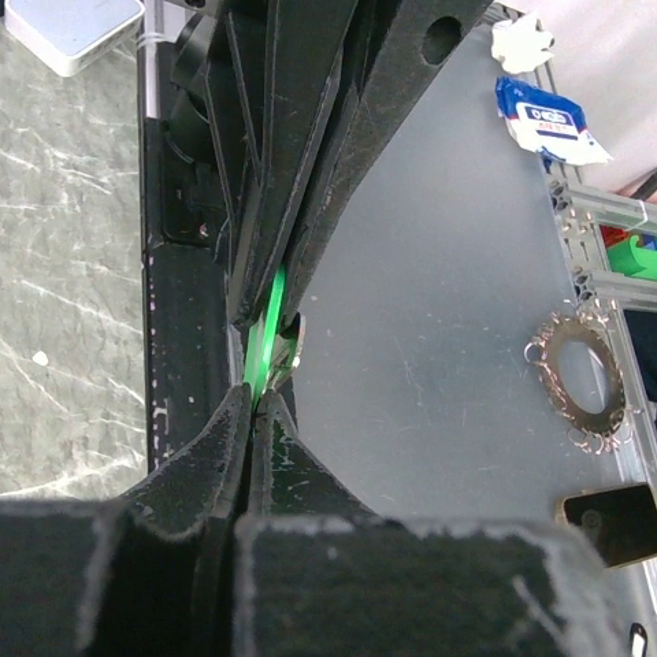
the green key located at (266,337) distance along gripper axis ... 1 cm.
